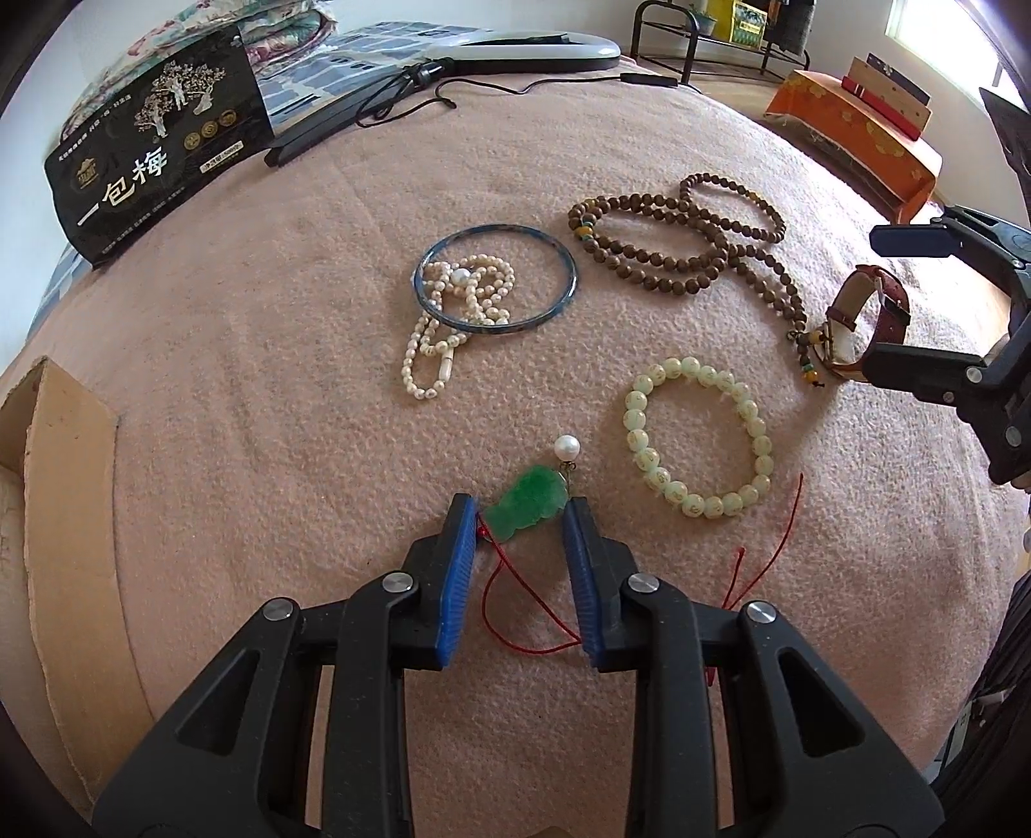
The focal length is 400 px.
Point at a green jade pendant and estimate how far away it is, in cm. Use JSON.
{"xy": [539, 496], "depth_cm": 12.1}
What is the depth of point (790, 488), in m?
0.12
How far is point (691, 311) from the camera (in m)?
0.16
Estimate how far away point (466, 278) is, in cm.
16.2
